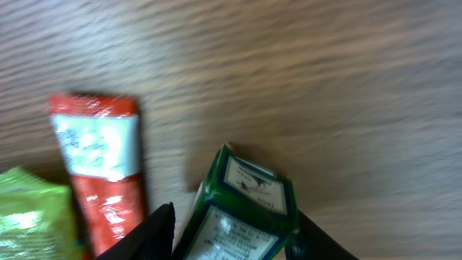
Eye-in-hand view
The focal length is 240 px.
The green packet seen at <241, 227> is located 26 mm from the end effector's fingertips.
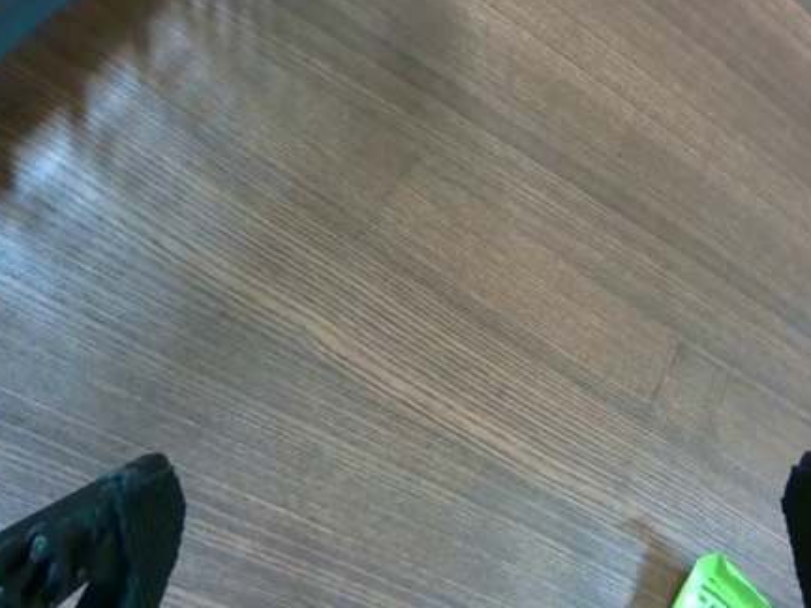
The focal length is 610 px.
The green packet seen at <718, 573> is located 230 mm from the end effector's fingertips.
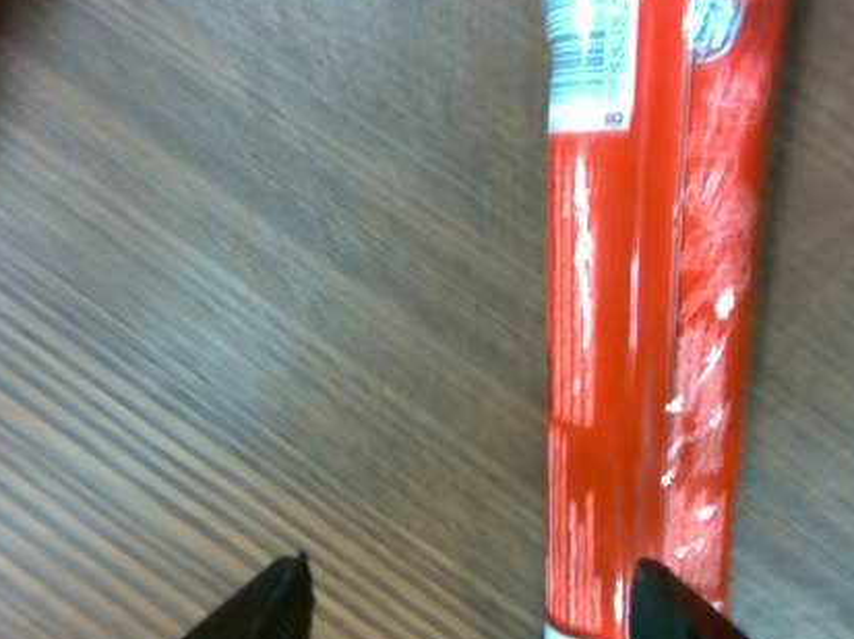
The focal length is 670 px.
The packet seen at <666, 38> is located 79 mm from the end effector's fingertips.
